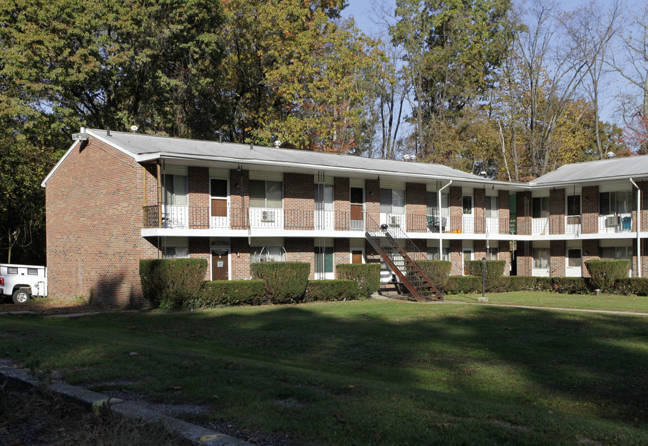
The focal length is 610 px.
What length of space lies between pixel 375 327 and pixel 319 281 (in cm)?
885

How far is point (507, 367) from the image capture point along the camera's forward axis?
9.98 metres

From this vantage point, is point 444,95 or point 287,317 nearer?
point 287,317

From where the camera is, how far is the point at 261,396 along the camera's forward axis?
6.77 m

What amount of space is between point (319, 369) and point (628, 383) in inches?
182

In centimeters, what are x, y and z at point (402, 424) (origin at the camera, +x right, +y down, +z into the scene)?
(73, 187, 568)

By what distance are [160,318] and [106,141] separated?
8.30 meters

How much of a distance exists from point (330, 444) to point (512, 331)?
994 cm

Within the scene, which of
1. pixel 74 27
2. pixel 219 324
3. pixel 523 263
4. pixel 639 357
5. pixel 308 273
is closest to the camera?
pixel 639 357

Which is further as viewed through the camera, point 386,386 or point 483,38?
point 483,38

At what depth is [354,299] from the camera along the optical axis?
24.3 m

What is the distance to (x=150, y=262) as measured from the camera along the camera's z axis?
20078 millimetres

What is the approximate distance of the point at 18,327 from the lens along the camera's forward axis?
13.0m

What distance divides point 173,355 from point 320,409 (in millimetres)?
4291

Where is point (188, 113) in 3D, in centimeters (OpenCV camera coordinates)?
(-780, -633, 3506)

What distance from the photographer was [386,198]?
29.0 m

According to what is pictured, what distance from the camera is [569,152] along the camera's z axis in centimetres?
4572

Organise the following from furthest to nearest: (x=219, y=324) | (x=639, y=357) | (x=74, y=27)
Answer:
(x=74, y=27) > (x=219, y=324) > (x=639, y=357)

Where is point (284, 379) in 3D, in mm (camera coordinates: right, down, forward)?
(-510, 2027, 7887)

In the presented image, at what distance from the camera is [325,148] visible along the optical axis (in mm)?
39219

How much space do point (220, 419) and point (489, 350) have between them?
7153 millimetres

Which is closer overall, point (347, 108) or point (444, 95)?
point (347, 108)

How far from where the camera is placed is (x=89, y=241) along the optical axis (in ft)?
78.6
